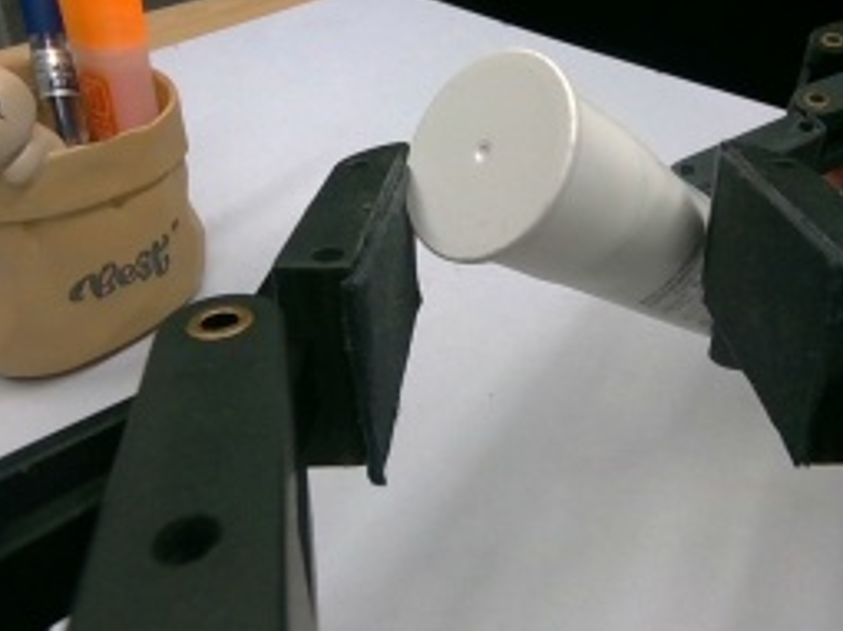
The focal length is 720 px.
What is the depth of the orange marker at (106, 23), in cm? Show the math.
Real size: about 2.4 cm
Opposite edges: (66, 33), (143, 15)
Size in the image = sqrt((143 - 66)^2 + (33 - 15)^2) = 79 px
Distance from the camera = focal length * real size / size in the image = 720 * 2.4 / 79 = 21.9 cm
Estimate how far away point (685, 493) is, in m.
0.22
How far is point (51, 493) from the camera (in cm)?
6.7
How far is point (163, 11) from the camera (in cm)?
53.3
